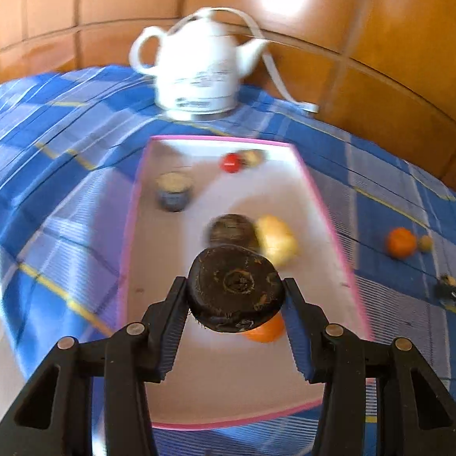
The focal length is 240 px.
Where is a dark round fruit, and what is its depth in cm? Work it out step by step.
Location: (230, 227)
Edges: (207, 228), (256, 234)
Size in the image = √((256 − 207)² + (234 − 228)²) = 49 px
Real size ≈ 4.4 cm
Distance from the camera = focal length × real size / size in the image = 240 × 4.4 / 49 = 21.6 cm
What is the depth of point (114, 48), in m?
0.49
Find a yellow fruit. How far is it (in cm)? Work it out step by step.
Location: (277, 238)
Edges: (263, 217), (288, 262)
Size in the image = √((288 − 263)² + (262 − 217)²) = 51 px
Real size ≈ 4.6 cm
Distance from the camera = focal length × real size / size in the image = 240 × 4.6 / 51 = 21.6 cm
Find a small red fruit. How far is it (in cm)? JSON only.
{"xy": [231, 163], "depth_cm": 28.0}
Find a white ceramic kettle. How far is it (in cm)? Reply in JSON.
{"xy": [198, 68], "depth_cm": 31.2}
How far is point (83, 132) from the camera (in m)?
0.31
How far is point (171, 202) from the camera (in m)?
0.23
